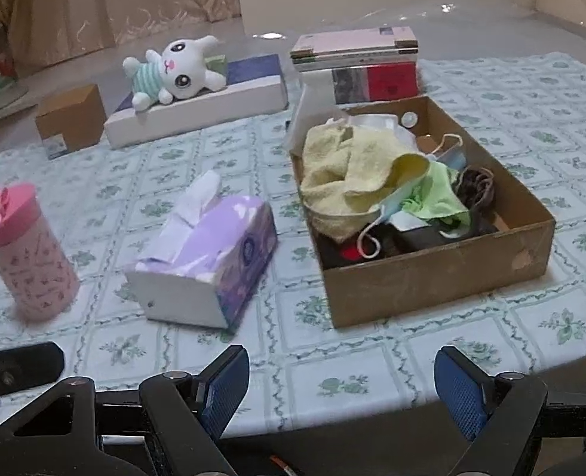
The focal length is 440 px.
closer: pixel 159,188 or pixel 402,208 = pixel 402,208
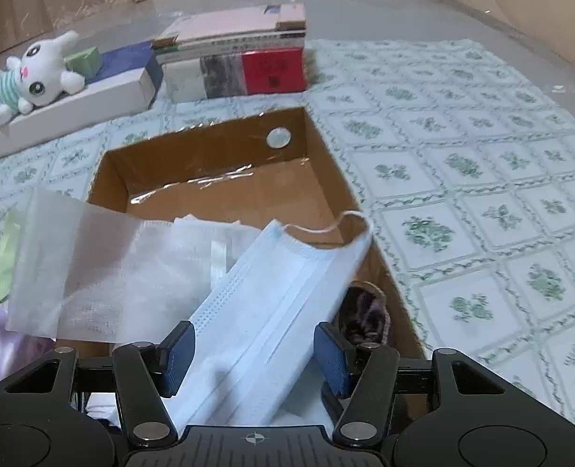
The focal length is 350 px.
closer: pixel 499,286 or pixel 171,90 = pixel 499,286
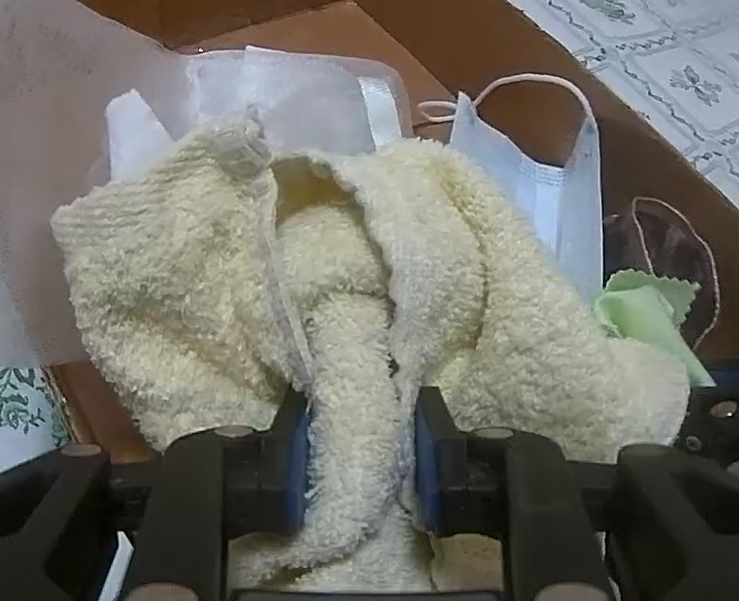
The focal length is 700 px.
closer: pixel 211,221 or pixel 540,465 = pixel 540,465
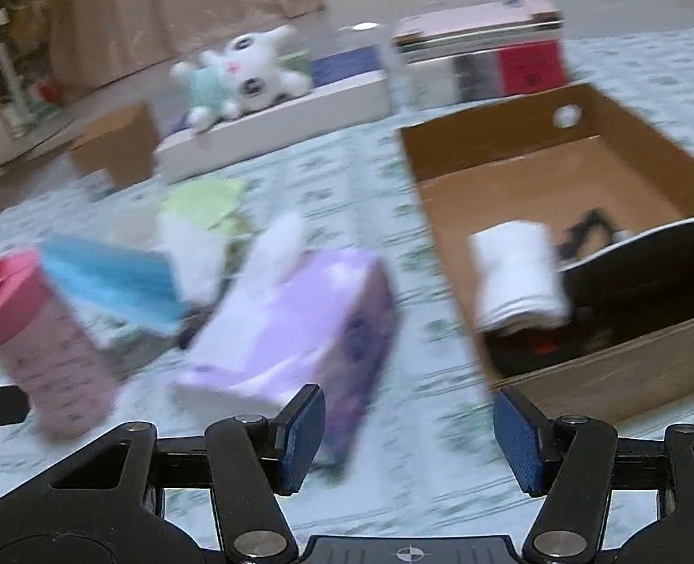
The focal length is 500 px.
closer: pixel 253,368 or pixel 94,52 = pixel 253,368
